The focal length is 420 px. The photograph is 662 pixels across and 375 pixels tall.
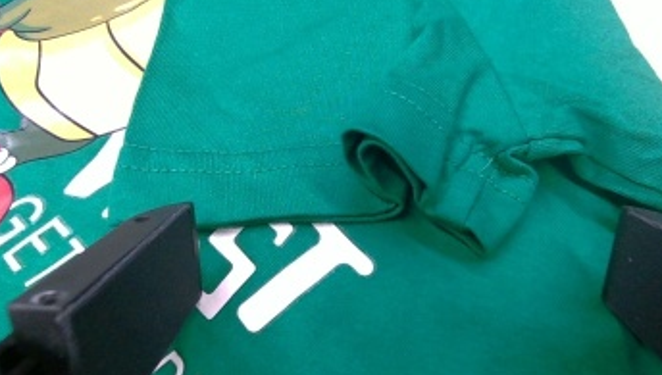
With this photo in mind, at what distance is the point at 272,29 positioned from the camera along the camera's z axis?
0.120 meters

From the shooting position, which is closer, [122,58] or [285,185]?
[285,185]

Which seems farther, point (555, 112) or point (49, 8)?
point (49, 8)

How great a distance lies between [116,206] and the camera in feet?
0.312

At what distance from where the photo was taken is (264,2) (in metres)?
0.126

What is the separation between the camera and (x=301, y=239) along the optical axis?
0.297 ft

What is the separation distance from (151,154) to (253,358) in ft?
0.170

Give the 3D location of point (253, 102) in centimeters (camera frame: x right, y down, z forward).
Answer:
(-1.9, -2.1, 10.5)

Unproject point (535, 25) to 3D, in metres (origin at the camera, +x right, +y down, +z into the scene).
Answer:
(0.056, -0.045, 0.111)

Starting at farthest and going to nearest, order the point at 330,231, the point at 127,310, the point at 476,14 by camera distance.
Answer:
the point at 476,14
the point at 330,231
the point at 127,310

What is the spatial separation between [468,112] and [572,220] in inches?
1.32

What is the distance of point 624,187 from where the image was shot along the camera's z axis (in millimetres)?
86

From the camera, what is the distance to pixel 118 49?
120 mm

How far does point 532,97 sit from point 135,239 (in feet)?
0.298

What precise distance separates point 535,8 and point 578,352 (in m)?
0.091

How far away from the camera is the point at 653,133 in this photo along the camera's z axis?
88 millimetres

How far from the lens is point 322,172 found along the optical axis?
0.314 feet

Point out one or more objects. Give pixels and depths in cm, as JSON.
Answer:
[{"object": "folded sleeve hem", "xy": [433, 187], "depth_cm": 8.8}]
